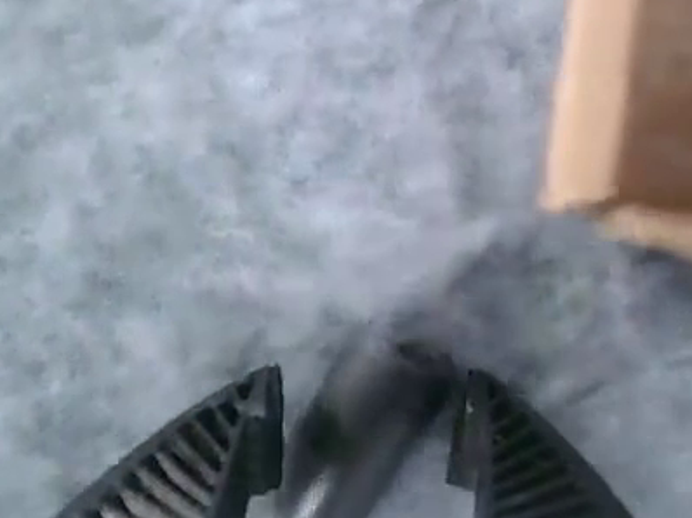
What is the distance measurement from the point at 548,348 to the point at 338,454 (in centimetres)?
4.3

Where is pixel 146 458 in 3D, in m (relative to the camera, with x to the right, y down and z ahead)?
(-0.027, 0.027, 0.107)

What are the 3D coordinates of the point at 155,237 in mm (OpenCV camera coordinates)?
(-40, -5, 164)

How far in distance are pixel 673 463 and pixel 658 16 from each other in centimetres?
7.7

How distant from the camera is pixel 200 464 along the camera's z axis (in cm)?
10.7

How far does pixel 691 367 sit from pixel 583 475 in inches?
1.80

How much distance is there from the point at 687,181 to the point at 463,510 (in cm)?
7.3

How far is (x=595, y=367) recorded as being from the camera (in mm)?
142

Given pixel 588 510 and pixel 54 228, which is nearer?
pixel 588 510

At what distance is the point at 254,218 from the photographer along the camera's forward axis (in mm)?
157

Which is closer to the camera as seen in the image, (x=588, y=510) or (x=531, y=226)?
(x=588, y=510)

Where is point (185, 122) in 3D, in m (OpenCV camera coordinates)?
(-0.033, -0.028, 0.159)

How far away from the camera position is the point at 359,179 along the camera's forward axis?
15.0 centimetres

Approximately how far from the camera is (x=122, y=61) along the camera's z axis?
0.16m

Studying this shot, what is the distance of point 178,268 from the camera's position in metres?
0.16

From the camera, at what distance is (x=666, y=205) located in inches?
5.27

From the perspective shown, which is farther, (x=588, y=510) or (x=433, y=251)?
(x=433, y=251)

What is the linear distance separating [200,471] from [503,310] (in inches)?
2.59

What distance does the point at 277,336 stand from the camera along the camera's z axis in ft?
0.52

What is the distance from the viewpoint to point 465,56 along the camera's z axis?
143mm

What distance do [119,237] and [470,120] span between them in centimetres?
7.7
